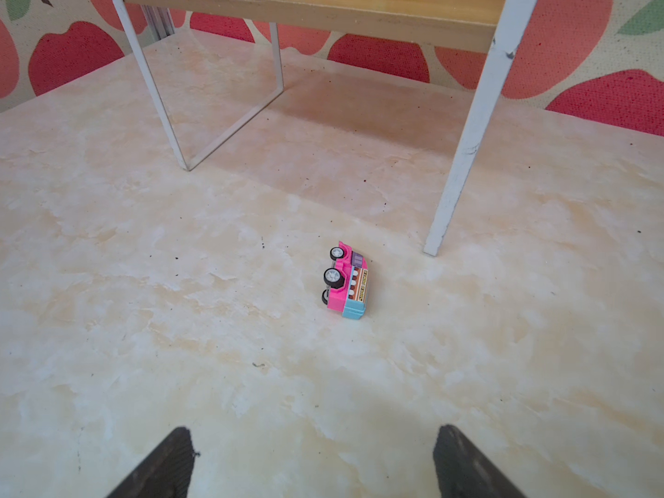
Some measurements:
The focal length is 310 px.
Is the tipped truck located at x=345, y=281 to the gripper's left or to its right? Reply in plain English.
The side of the gripper that the tipped truck located at x=345, y=281 is on is the right.

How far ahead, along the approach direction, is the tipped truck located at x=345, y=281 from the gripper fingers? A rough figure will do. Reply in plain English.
The forward distance from the fingertips along the approach axis to the tipped truck located at x=345, y=281 is 14 centimeters.

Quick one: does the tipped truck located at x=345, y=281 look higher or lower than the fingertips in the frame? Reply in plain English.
The tipped truck located at x=345, y=281 is higher in the frame.

